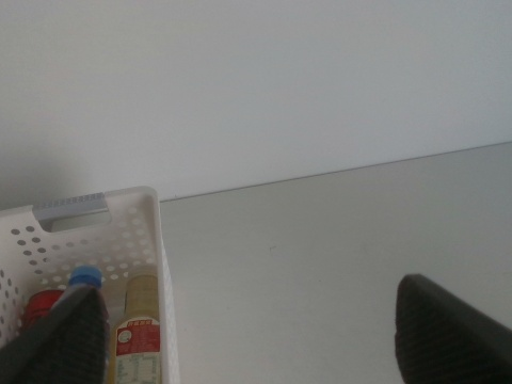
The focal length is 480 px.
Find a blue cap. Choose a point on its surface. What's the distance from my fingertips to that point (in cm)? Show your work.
Where the fingertips would meet: at (259, 309), depth: about 11.9 cm
Blue cap: at (85, 275), depth: about 51.8 cm
Forward = object depth - fingertip depth = 51.8 - 11.9 = 39.9 cm
Right of the fingertips: about -17.3 cm
Down from the fingertips: about 5.9 cm
Total distance = sqrt(forward^2 + right^2 + down^2) = sqrt(39.9^2 + (-17.3)^2 + 5.9^2) = 43.9 cm
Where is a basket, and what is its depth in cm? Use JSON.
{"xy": [21, 259], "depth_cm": 53.0}
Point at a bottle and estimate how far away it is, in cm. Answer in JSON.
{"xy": [136, 335], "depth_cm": 46.5}
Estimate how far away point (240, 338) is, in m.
0.52
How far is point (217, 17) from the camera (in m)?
0.51
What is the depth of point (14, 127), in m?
0.56
